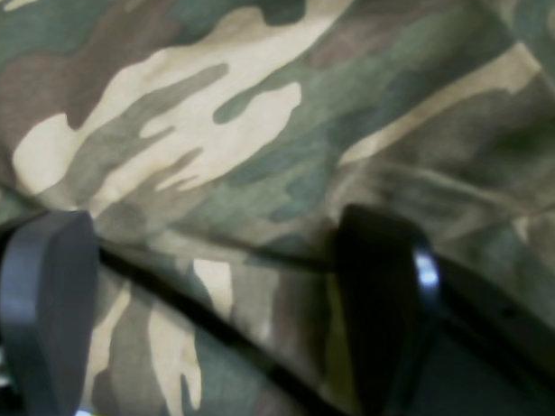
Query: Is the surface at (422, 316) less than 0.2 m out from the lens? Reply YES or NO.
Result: YES
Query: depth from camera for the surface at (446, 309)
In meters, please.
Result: I'd say 0.077 m.
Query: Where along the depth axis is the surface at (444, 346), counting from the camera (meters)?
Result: Around 0.077 m.
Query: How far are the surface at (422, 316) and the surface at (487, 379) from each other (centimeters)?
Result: About 1.2 cm.
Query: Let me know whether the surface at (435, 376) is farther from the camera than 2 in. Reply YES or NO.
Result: YES
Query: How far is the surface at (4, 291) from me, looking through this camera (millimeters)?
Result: 69 mm.
